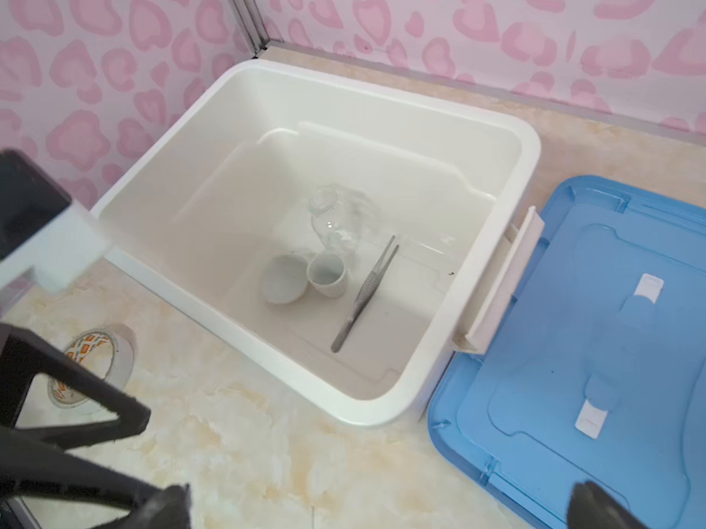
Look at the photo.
To close up the packing gap between the gripper and the blue lid, which direction should the blue lid be pushed, as seen from the camera, left or right?
=> Left
If the image were rotated by four quarter turns, would the blue lid sit on the right or left?
=> Right
